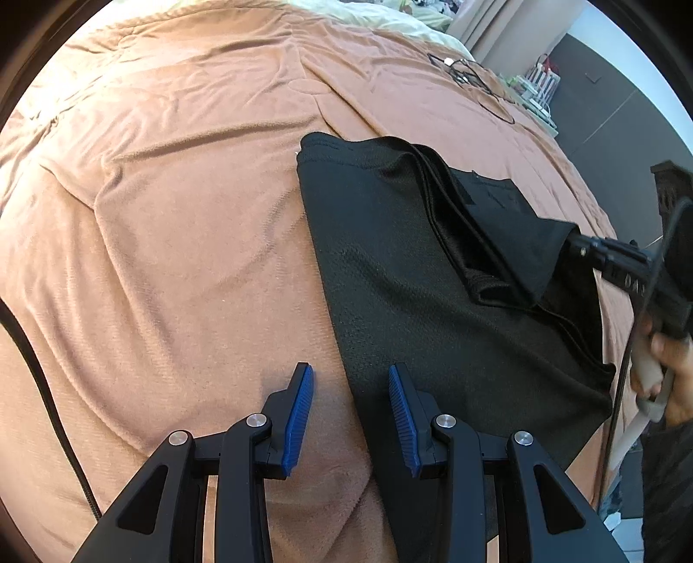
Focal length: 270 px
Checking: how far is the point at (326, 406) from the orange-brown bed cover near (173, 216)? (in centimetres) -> approx. 13.8 centimetres
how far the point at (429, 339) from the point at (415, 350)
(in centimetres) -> approx. 1.1 centimetres
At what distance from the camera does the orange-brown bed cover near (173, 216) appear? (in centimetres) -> approx. 12.9 centimetres
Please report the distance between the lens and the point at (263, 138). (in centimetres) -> approx. 17.7 centimetres
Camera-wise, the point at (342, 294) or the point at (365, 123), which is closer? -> the point at (342, 294)
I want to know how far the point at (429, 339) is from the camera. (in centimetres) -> approx. 13.8 centimetres
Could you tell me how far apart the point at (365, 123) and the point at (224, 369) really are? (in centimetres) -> approx. 25.2 centimetres
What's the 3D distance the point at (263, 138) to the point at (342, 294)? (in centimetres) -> approx. 14.8 centimetres
